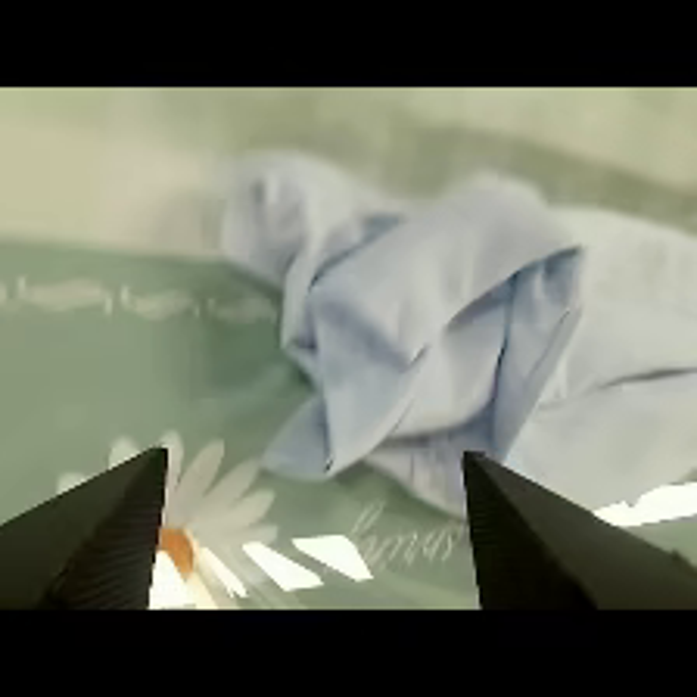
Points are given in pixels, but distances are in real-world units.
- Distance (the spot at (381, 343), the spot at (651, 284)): 21.7 cm
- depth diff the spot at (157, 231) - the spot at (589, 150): -12.8 cm
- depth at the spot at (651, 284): 45.5 cm
